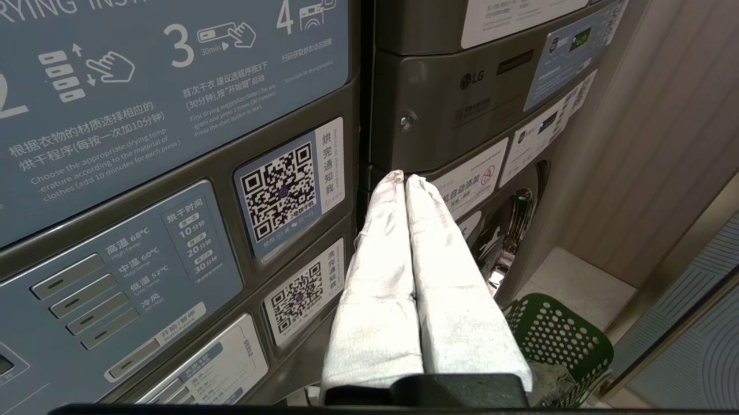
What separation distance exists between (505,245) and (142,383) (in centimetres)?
87.7

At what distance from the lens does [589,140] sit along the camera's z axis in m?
0.985

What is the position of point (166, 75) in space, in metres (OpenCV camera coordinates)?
(-0.093, -0.063, 0.172)

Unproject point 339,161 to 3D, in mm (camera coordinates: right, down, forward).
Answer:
(-26, -42, 318)

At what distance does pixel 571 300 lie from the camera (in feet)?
4.833

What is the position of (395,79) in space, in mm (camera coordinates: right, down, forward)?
(24, -122, 348)

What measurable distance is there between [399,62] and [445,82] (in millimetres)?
51

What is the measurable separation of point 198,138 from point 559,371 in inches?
50.02

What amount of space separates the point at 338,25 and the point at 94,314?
222 mm

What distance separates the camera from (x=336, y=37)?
0.252 meters

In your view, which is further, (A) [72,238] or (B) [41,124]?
(A) [72,238]

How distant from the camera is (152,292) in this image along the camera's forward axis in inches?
8.60

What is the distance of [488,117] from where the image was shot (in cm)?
44.9

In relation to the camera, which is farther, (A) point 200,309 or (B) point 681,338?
(B) point 681,338

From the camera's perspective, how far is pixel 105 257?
0.611 feet

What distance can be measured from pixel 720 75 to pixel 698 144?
0.681ft

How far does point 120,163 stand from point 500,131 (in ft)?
1.453

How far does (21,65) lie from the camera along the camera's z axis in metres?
0.132

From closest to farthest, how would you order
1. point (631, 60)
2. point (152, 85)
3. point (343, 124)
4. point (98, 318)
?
point (152, 85)
point (98, 318)
point (343, 124)
point (631, 60)

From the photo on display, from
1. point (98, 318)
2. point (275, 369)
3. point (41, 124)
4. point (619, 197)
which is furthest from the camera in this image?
point (619, 197)

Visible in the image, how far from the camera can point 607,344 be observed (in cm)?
101.7

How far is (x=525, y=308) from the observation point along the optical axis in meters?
1.165
